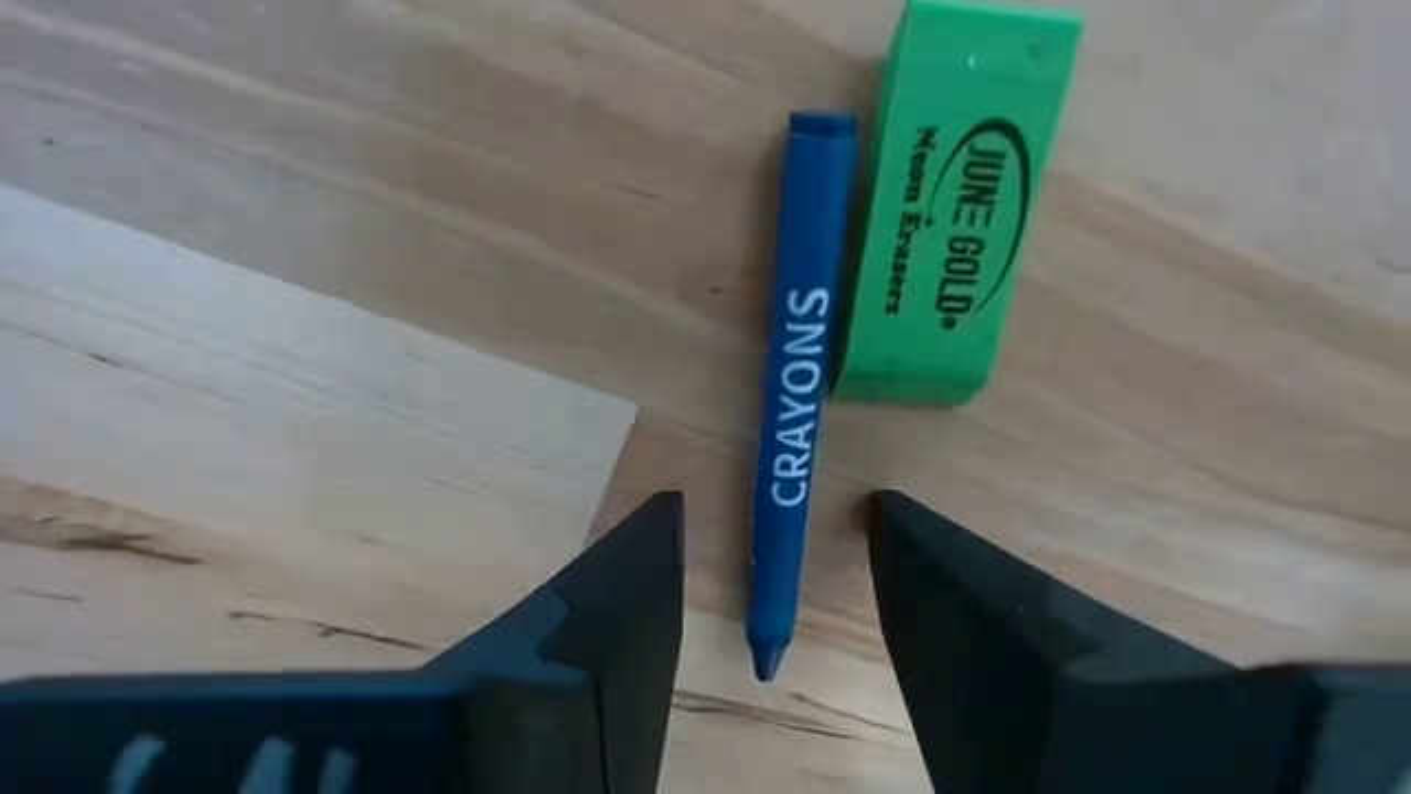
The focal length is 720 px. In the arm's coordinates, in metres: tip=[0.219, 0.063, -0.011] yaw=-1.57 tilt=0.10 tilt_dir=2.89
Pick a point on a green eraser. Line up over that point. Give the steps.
Green eraser: pixel (953, 201)
Going straight down, the gripper lands at: (789, 521)
Offset right in the picture ≈ 0.016 m
Offset up in the picture ≈ 0.049 m
Picture right, in the arm's axes = (cos(yaw), sin(yaw)) = (cos(-1.57), sin(-1.57)) = (0.001, -1.000)
Picture up, in the arm's axes = (-sin(yaw), cos(yaw)) = (1.000, 0.001)
Move = offset right × picture right + offset up × picture up = 0.016 × (0.001, -1.000) + 0.049 × (1.000, 0.001) = (0.049, -0.016) m
Goal = tip + move = (0.219, 0.063) + (0.049, -0.016) = (0.268, 0.047) m
Length of the move = √(0.049² + (-0.016)²) = 0.052 m
Lined up before the move (within 0.02 m)? 0.052 ≥ 0.02, so no
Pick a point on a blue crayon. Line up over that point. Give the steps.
Blue crayon: pixel (792, 384)
Going straight down, the gripper lands at: (789, 521)
Offset right in the picture ≈ -0.001 m
Offset up in the picture ≈ 0.025 m
Picture right, in the arm's axes = (cos(yaw), sin(yaw)) = (cos(-1.57), sin(-1.57)) = (0.001, -1.000)
Picture up, in the arm's axes = (-sin(yaw), cos(yaw)) = (1.000, 0.001)
Move = offset right × picture right + offset up × picture up = -0.001 × (0.001, -1.000) + 0.025 × (1.000, 0.001) = (0.025, 0.001) m
Goal = tip + move = (0.219, 0.063) + (0.025, 0.001) = (0.244, 0.064) m
Length of the move = √(0.025² + 0.001²) = 0.025 m
Lined up before the move (within 0.02 m)? 0.025 ≥ 0.02, so no
